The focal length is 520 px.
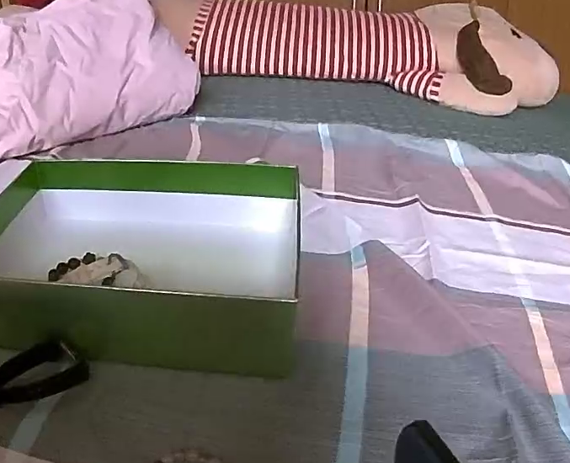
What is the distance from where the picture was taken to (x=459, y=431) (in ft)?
1.073

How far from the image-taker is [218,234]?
0.517 m

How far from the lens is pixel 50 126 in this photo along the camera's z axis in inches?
26.16

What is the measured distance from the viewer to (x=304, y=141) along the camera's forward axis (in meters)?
0.755

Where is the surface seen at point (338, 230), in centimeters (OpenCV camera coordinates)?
(5.4, -0.2, 53.1)

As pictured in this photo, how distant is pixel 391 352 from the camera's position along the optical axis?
39.3 cm

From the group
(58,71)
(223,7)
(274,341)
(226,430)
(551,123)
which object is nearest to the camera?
(226,430)

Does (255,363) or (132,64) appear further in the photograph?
(132,64)

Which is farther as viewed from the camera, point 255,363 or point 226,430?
point 255,363

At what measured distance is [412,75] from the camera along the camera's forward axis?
3.351ft

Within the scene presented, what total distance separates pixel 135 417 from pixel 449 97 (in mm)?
870

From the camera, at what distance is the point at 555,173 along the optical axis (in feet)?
2.362

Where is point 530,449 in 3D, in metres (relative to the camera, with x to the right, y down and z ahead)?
(0.172, 0.138, 0.299)

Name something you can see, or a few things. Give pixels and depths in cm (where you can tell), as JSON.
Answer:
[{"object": "green box", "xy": [113, 325], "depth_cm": 33.9}, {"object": "black band", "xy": [29, 373]}]

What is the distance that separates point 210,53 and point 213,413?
870 millimetres

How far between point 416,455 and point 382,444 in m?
0.238

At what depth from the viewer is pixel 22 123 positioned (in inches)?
25.30

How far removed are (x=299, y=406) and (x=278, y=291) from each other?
4.94 inches
